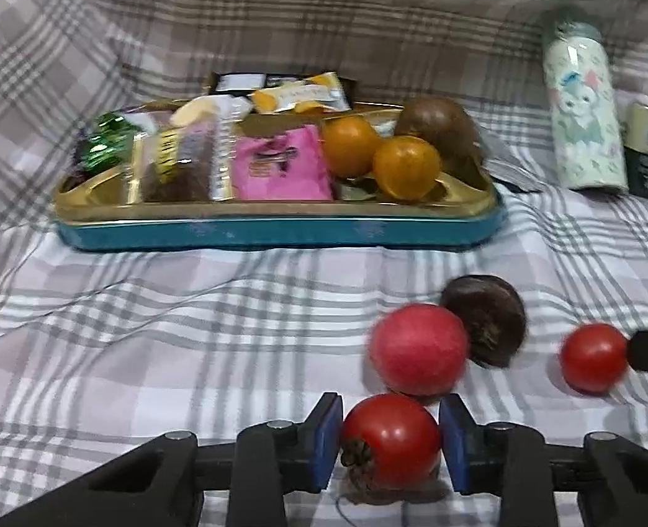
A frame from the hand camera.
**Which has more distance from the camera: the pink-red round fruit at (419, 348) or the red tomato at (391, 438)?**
That would be the pink-red round fruit.

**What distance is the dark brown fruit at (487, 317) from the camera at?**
192mm, roughly.

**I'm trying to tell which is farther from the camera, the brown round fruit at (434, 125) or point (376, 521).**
The brown round fruit at (434, 125) is further.

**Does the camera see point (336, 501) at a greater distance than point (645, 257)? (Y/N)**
N

